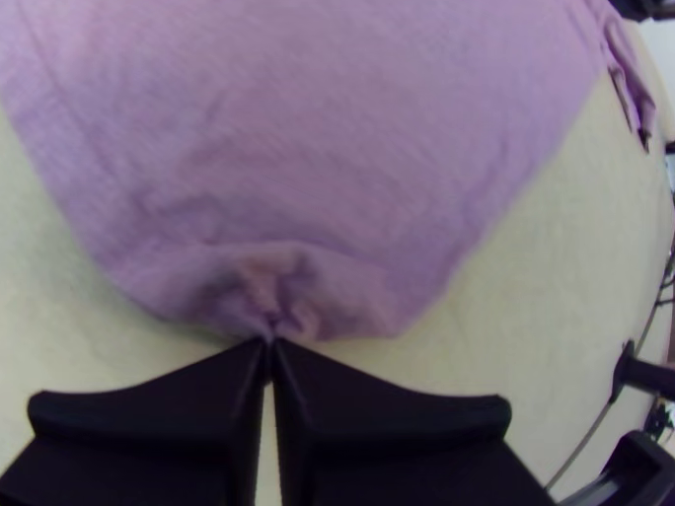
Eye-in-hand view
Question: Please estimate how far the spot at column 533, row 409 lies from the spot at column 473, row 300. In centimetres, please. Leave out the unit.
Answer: 10.7

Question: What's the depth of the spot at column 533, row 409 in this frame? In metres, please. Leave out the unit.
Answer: 0.177

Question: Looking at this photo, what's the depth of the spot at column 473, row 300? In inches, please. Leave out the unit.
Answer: 5.8

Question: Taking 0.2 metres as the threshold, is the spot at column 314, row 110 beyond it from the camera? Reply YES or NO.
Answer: NO

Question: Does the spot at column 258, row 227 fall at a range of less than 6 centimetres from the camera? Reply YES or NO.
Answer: NO

